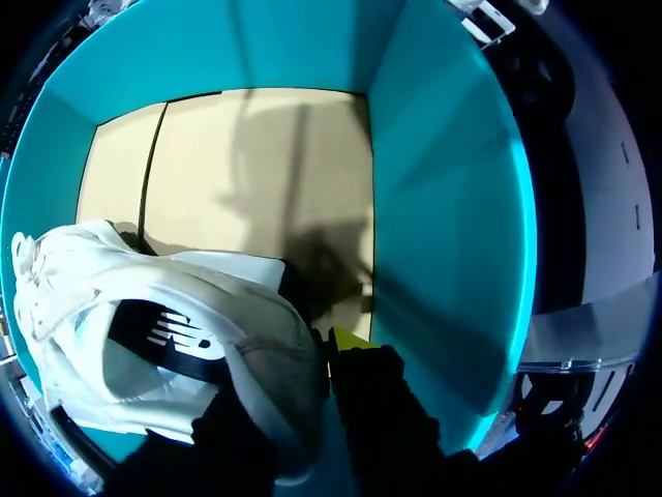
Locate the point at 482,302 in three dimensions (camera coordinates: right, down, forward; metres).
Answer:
(0.056, 0.019, 0.060)

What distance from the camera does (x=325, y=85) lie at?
16.4 cm

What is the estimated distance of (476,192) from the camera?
64 millimetres

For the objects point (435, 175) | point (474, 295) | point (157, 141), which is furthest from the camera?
point (157, 141)

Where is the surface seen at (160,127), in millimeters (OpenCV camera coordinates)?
(-168, -123, 153)

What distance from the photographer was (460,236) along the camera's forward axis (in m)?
0.075

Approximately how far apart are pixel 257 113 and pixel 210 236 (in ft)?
0.383

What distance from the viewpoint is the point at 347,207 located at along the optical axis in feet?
0.568

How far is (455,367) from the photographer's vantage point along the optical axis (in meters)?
0.069

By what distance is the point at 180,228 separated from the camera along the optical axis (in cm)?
15.6

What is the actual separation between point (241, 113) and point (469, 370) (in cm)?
23.8

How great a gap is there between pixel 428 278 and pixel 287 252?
106 mm

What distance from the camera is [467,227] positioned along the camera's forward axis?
7.1cm

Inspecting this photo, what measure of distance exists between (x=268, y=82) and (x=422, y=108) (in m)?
0.146

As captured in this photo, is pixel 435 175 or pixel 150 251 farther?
pixel 150 251

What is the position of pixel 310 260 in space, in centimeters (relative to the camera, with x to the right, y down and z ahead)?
(-1.0, 1.0, 16.9)

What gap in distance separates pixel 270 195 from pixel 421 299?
13.1 cm

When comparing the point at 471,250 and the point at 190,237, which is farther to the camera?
the point at 190,237

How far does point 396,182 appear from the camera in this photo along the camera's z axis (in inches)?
5.21

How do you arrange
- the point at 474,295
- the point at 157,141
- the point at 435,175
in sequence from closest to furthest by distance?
the point at 474,295 < the point at 435,175 < the point at 157,141

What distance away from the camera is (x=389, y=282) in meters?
0.145

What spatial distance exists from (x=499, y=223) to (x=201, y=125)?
8.97 inches
